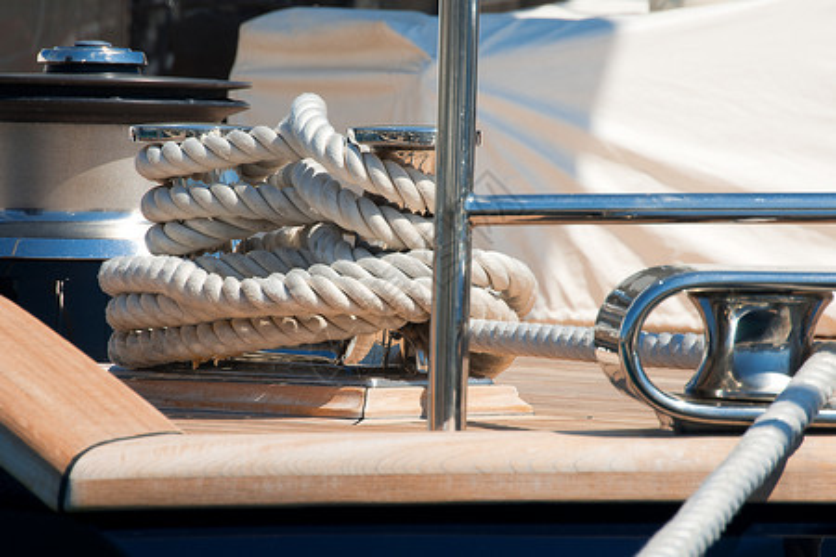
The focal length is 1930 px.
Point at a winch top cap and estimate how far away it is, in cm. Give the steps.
Position in the image: (91, 58)
Endpoints: (38, 56), (145, 60)
Apparent span = sqrt((145 - 38)^2 + (60 - 56)^2) = 107 px
Physical span ≈ 11.0 cm
Distance from the camera = focal length * physical span / apparent span = 1930 * 11.0 / 107 = 198.4 cm
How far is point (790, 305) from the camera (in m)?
1.235
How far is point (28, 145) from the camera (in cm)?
196.8
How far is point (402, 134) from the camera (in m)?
1.638
